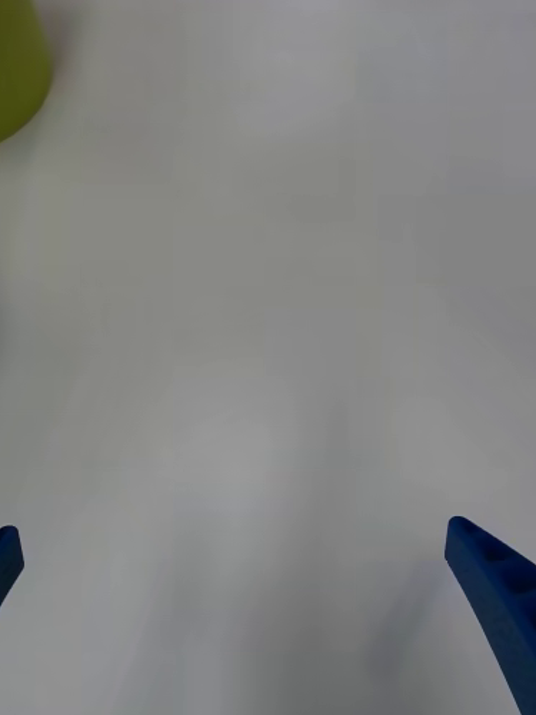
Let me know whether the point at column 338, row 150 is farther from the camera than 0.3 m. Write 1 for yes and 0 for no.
1
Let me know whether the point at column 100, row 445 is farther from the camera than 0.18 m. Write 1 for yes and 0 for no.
1
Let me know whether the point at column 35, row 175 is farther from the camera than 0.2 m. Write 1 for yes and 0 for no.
1
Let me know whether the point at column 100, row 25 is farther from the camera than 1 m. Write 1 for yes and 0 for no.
0
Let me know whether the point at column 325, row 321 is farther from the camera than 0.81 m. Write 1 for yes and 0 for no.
0
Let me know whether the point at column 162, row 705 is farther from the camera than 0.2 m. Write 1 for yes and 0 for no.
1
